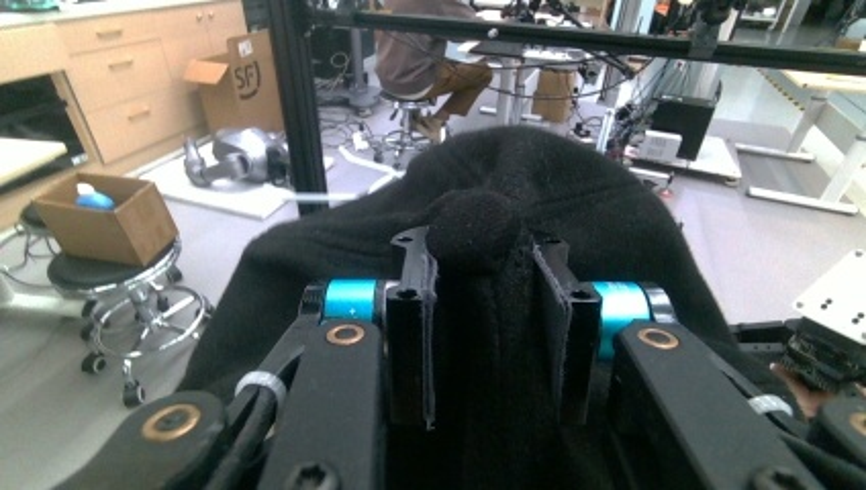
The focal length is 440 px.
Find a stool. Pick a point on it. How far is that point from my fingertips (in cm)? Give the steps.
Where the fingertips would meet: pixel (471, 274), depth ≈ 11.4 cm
Stool: pixel (148, 313), depth ≈ 138.1 cm
Ahead = object depth − fingertip depth = 138.1 − 11.4 = 126.7 cm
Right of the fingertips ≈ -90.5 cm
Down from the fingertips ≈ 20.7 cm
Total distance = √(ahead² + right² + down²) = √(126.7² + (-90.5)² + 20.7²) = 157.1 cm
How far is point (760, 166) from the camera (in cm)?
281.1
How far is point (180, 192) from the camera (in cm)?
227.7
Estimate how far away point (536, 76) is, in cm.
316.4
